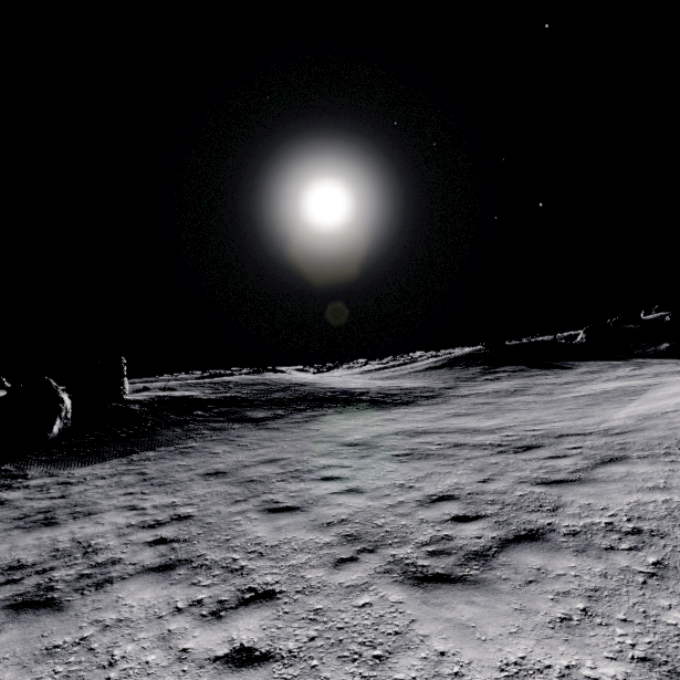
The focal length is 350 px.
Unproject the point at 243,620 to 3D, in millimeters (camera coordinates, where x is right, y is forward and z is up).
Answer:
(-1174, 4273, -3449)

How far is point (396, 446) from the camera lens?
11934mm

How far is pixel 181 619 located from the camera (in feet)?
14.6

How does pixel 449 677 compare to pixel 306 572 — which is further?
pixel 306 572

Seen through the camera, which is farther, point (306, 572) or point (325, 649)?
point (306, 572)

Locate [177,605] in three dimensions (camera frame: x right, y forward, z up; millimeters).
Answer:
(-2207, 4760, -3629)

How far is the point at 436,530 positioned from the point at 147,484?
29.5ft

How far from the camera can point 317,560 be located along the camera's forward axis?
5506 mm

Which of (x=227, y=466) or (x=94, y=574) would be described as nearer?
(x=94, y=574)

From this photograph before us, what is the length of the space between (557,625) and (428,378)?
91.1 ft

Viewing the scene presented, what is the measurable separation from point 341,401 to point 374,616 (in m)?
17.5

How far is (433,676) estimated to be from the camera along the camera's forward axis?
10.3 feet

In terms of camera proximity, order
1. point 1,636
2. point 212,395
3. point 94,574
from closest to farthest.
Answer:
point 1,636 < point 94,574 < point 212,395

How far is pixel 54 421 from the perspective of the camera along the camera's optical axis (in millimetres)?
17203

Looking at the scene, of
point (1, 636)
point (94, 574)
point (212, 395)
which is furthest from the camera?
point (212, 395)

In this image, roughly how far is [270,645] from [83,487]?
10.7 metres

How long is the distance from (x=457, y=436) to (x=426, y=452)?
2142 mm

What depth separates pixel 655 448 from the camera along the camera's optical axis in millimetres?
8089

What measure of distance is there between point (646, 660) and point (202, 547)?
20.5 feet

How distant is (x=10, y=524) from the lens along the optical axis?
8.80 meters

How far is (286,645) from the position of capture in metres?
3.78

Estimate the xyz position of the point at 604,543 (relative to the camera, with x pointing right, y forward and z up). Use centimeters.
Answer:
(358, 475, -278)

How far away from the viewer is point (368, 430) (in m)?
14.6
